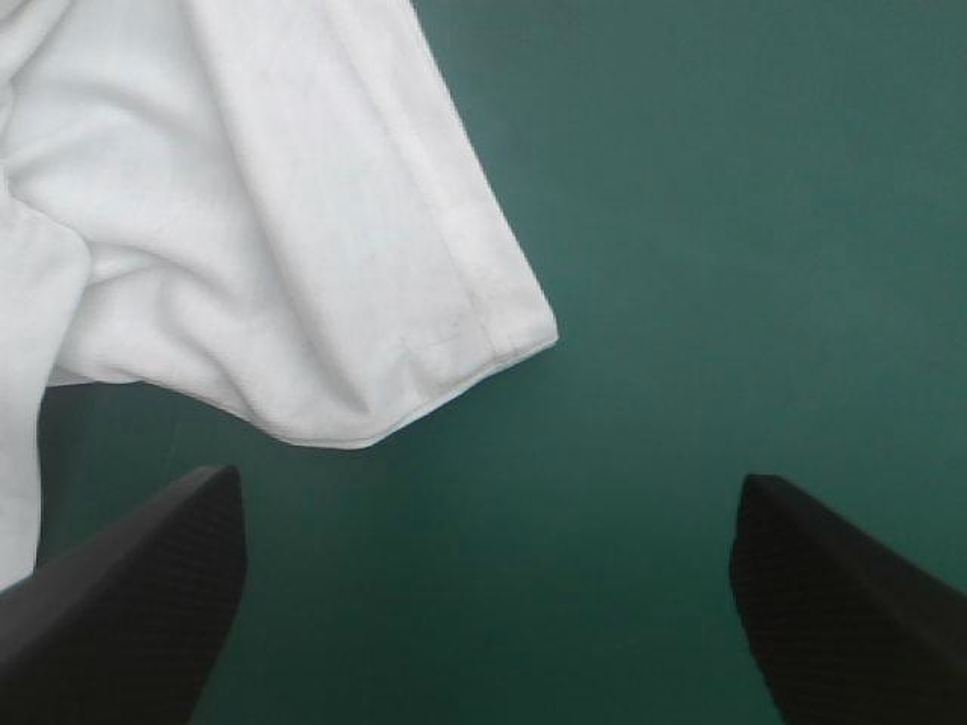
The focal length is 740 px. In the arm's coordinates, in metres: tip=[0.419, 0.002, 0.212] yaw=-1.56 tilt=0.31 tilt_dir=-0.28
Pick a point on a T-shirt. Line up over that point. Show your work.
T-shirt: at (253, 225)
Spot straight below the gripper: (450, 401)
Gap right in the picture ≈ -0.061 m
Gap up in the picture ≈ 0.056 m
Picture right, in the arm's axes = (cos(yaw), sin(yaw)) = (cos(-1.56), sin(-1.56)) = (0.011, -1.000)
Picture up, in the arm's axes = (-sin(yaw), cos(yaw)) = (1.000, 0.011)
Move = gap right × picture right + gap up × picture up = -0.061 × (0.011, -1.000) + 0.056 × (1.000, 0.011) = (0.055, 0.062) m
Target = tip + move = (0.419, 0.002) + (0.055, 0.062) = (0.474, 0.064) m
Length of the move = √(0.055² + 0.062²) = 0.083 m
Lined up before the move (within 0.02 m)? 0.083 ≥ 0.02, so no
